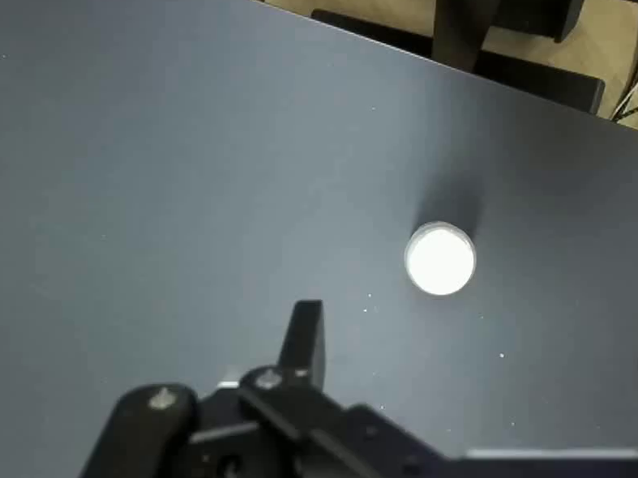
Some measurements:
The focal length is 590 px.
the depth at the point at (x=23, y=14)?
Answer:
53.7 cm
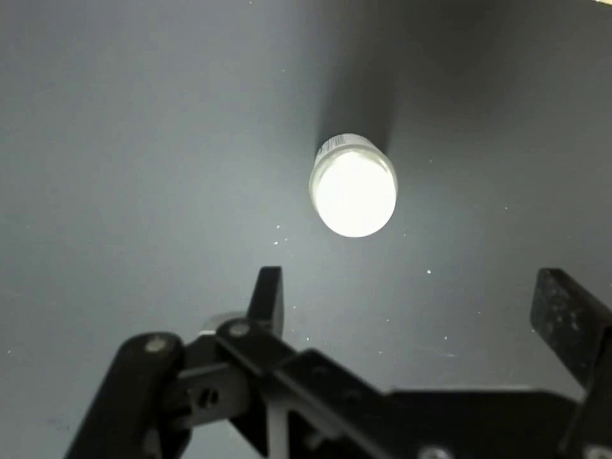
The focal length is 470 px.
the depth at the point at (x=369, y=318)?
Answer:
38.1 cm
